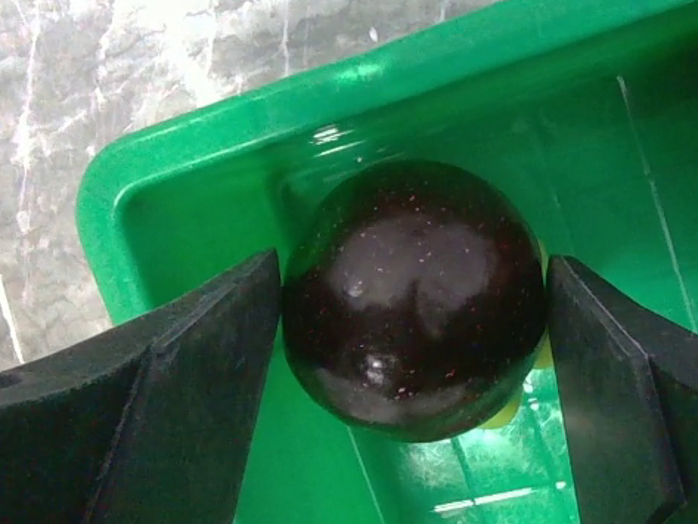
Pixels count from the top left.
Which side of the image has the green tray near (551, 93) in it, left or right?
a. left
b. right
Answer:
b.
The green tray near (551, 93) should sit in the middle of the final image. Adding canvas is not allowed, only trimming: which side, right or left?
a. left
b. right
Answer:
a.
